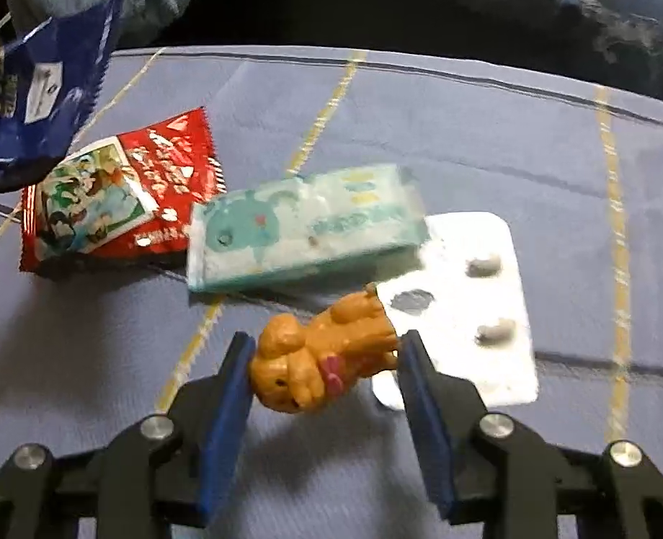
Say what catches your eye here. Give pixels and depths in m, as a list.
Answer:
- red packet (117,198): 0.176 m
- table (651,198): 0.179 m
- pale mint tissue pack (305,227): 0.165 m
- silver blister sheet (479,284): 0.165 m

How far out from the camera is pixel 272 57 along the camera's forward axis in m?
0.272

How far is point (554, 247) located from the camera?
0.562 ft

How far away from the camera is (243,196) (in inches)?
7.05

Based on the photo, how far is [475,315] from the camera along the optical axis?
15.8 centimetres

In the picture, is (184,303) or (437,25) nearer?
(184,303)

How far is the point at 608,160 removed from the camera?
0.642 feet

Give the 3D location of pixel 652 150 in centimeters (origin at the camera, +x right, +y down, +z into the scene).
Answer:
(18.3, -6.3, 19.7)

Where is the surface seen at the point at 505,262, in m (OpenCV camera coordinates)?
(0.070, -0.002, 0.169)

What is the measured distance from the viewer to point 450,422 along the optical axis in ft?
0.265

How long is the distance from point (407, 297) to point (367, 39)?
466 millimetres

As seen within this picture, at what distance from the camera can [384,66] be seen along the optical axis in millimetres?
253

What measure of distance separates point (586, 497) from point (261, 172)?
190 mm

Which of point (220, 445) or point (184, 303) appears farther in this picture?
point (184, 303)

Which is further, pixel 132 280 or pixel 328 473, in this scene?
pixel 132 280

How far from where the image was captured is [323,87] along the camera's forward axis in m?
0.247

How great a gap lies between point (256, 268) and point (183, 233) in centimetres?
4.0
